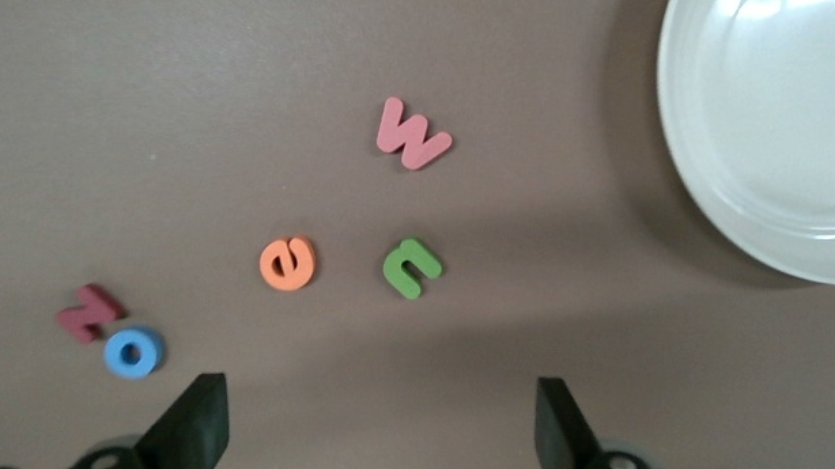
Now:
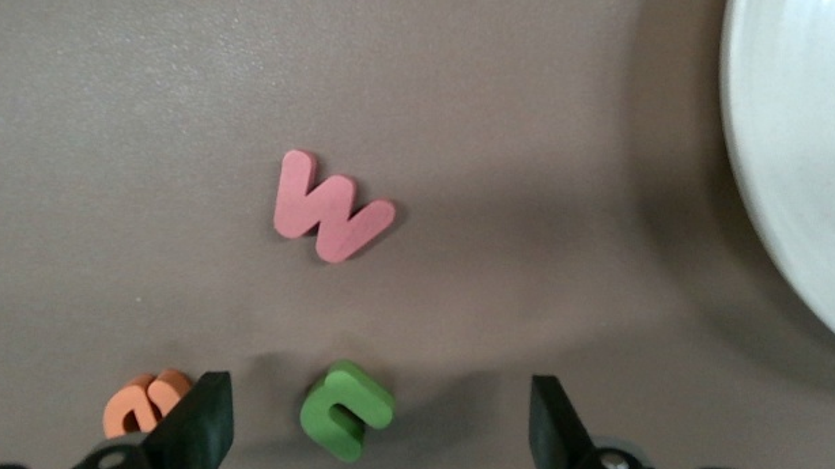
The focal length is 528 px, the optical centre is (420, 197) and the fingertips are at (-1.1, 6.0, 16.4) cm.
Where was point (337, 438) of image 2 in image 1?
[405, 282]
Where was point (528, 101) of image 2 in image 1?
[540, 76]
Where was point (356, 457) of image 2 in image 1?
[417, 296]
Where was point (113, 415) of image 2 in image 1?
[266, 258]
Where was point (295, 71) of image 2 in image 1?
[394, 47]
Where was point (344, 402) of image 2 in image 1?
[411, 260]
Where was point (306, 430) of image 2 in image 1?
[386, 275]
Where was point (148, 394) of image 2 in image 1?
[289, 246]
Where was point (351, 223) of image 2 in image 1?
[424, 145]
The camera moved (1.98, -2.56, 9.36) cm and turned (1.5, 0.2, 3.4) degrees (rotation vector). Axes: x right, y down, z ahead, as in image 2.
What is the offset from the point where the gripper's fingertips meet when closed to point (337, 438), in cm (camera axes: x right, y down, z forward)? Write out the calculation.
In image 1: (405, 282)
Lens distortion: small
With the camera's turn undone = (405, 282) rotated by (-1.5, -0.2, -3.4) degrees = (409, 297)
Shift in y = 297 - 438 = -141 px
Pixels from centre = 297 - 197 = 100 px
Depth = (focal length * move down - pixels from centre * move ahead) / shift = (528 * (-2.56) - 100 * 9.36) / (-141) = (-1351.68 - 936) / (-141) = -2287.68 / (-141) = 16.2 cm
Right of the camera = (x - centre x) * depth / focal length = (337 - 420) * 16.2 / 528 = -2.5 cm
Down from the camera = (y - centre y) * depth / focal length = (438 - 197) * 16.2 / 528 = 7.4 cm
Offset = (right, down, depth) - fingertips = (-2.5, 7.4, 16.2) - (-1.1, 6.0, 16.4) = (-1.4, 1.4, -0.2) cm
Between the fingers? maybe
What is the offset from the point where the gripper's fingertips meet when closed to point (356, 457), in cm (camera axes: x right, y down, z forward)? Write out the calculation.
In image 1: (417, 296)
Lens distortion: small
With the camera's turn undone = (417, 296) rotated by (-1.5, -0.2, -3.4) degrees = (421, 310)
Shift in y = 310 - 457 = -147 px
Pixels from centre = 310 - 197 = 113 px
Depth = (focal length * move down - pixels from centre * move ahead) / shift = (528 * (-2.56) - 113 * 9.36) / (-147) = (-1351.68 - 1057.68) / (-147) = -2409.36 / (-147) = 16.4 cm
Right of the camera = (x - centre x) * depth / focal length = (356 - 420) * 16.4 / 528 = -2.0 cm
Down from the camera = (y - centre y) * depth / focal length = (457 - 197) * 16.4 / 528 = 8.1 cm
Offset = (right, down, depth) - fingertips = (-2.0, 8.1, 16.4) - (-1.1, 6.0, 16.4) = (-0.9, 2.1, 0.0) cm
Between the fingers? no
